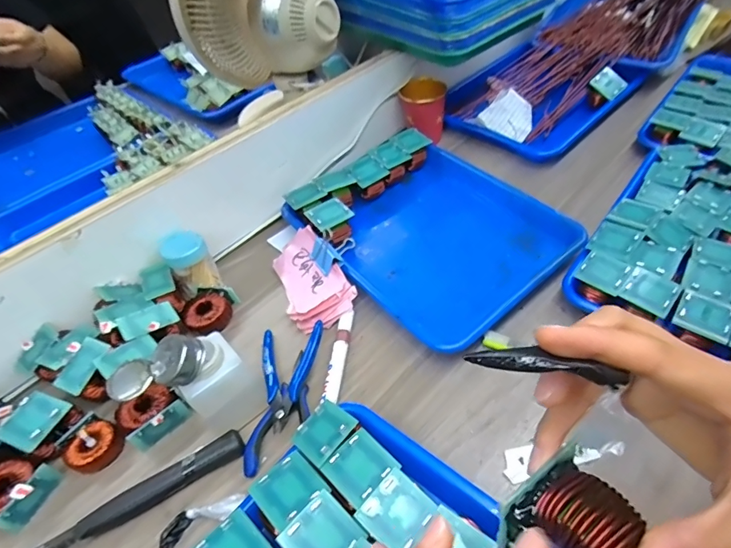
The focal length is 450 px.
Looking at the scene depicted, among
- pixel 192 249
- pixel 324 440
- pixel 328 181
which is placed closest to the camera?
pixel 324 440

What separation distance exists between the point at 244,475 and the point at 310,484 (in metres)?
0.085

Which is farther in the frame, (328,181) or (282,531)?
(328,181)

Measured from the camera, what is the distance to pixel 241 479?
0.407 metres

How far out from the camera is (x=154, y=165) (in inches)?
27.71

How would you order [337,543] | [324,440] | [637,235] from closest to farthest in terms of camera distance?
[337,543] < [324,440] < [637,235]

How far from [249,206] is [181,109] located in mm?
330

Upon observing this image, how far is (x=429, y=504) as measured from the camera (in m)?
0.325

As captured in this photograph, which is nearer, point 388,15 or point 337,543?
point 337,543

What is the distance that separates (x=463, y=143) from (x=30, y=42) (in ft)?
2.490

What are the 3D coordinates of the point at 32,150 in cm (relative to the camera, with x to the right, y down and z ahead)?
(-60.0, -22.4, 89.1)

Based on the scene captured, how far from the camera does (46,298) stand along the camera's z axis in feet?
1.601

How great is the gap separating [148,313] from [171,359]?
13.9 centimetres

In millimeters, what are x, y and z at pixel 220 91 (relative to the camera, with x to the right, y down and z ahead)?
(-260, -332, 852)

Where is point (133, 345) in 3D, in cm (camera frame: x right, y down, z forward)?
(-22.3, 6.9, 46.6)

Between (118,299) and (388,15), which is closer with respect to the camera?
(118,299)

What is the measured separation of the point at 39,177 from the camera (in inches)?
31.10

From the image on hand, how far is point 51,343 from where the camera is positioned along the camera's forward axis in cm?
47.9

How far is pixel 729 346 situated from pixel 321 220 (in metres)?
0.438

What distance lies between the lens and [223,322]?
0.518 meters

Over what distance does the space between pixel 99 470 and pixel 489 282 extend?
1.404ft

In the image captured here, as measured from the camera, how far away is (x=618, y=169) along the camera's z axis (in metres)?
0.660

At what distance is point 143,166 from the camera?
27.58 inches
